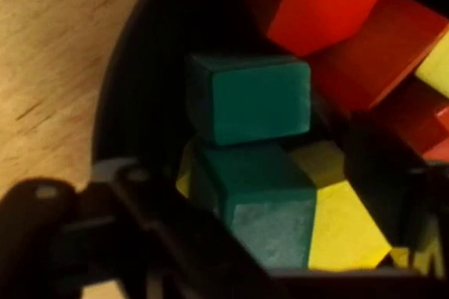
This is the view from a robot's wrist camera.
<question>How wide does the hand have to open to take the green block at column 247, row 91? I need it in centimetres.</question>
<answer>2.6cm wide.</answer>
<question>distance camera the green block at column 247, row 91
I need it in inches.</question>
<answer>I'd estimate 6.7in.</answer>
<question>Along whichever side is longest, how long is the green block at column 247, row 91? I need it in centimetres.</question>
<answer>It's about 3.9cm long.</answer>
